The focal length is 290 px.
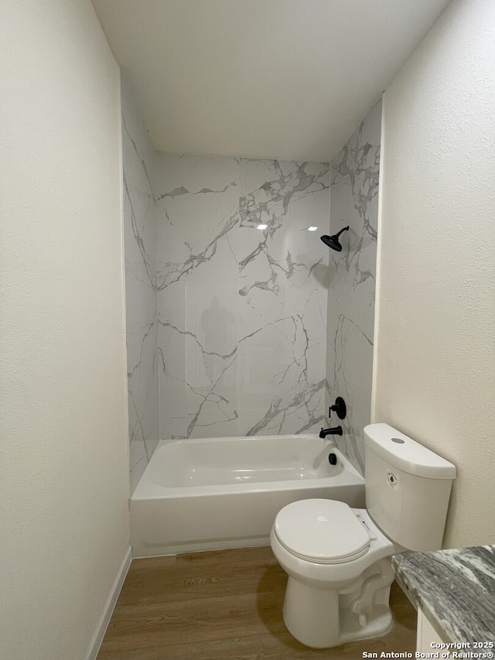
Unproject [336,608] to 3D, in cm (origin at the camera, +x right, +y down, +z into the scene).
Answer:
(36, 113, 119)

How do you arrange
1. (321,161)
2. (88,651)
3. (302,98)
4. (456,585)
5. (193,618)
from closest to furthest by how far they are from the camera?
(456,585) < (88,651) < (193,618) < (302,98) < (321,161)

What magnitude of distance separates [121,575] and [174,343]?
1.38m

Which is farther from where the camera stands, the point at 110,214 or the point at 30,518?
the point at 110,214

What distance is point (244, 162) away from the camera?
2.24 metres

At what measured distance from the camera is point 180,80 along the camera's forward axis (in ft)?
4.77

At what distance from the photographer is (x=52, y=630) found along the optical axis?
848 mm

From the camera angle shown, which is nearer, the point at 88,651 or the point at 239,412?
the point at 88,651

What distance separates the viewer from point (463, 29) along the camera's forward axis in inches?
40.3

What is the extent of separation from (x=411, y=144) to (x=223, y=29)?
920 mm

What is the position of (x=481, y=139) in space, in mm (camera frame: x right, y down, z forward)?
(756, -615, 953)

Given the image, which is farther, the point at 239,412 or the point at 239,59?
the point at 239,412

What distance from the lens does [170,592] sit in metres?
1.42

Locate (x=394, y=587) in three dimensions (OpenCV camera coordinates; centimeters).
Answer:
(73, 129, 147)

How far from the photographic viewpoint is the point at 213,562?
62.9 inches

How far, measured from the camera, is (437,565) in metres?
0.58

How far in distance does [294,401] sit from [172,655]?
62.4 inches

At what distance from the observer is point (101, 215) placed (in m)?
1.22

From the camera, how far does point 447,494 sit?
42.4 inches

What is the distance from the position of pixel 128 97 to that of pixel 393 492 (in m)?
2.24

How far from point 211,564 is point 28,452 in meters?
1.32

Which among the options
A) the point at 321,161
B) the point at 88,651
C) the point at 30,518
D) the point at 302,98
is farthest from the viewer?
the point at 321,161

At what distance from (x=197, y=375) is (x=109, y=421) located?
3.42ft
